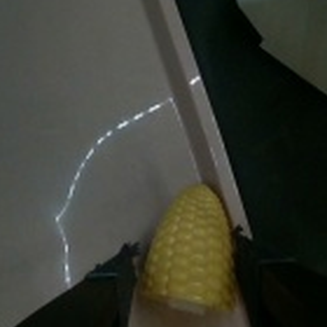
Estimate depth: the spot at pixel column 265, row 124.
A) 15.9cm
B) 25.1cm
A
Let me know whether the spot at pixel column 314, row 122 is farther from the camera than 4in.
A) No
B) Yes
B
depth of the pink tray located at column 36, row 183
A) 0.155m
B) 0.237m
A
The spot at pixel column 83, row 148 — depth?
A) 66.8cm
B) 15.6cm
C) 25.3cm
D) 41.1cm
B
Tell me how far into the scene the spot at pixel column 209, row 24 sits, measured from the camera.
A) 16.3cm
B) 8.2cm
A
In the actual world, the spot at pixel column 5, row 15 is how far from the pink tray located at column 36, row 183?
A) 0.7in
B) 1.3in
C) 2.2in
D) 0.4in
C
